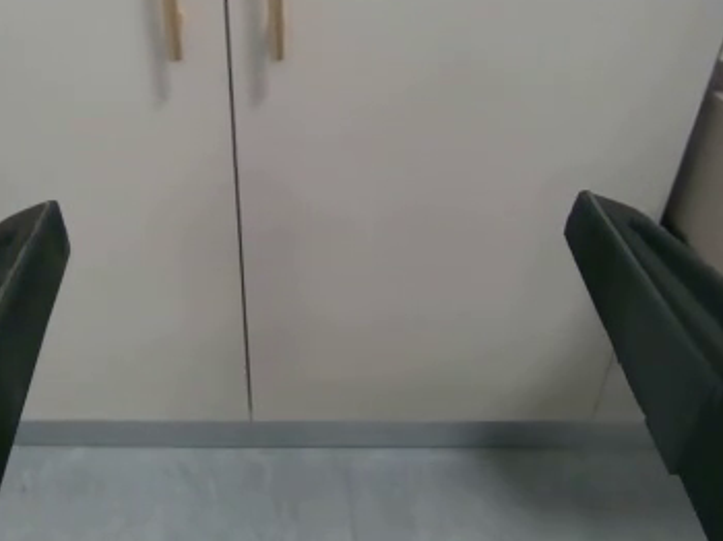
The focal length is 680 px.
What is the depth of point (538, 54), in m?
0.541
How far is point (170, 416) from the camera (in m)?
0.795
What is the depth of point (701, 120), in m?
0.582
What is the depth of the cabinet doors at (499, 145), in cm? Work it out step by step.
Physical size ≈ 38.9 cm
Opposite edges: (238, 145), (684, 145)
Size in pixels = 684 − 238 = 446 px
Depth = focal length × physical size ÷ size in pixels = 680 × 38.9 ÷ 446 = 59.3 cm
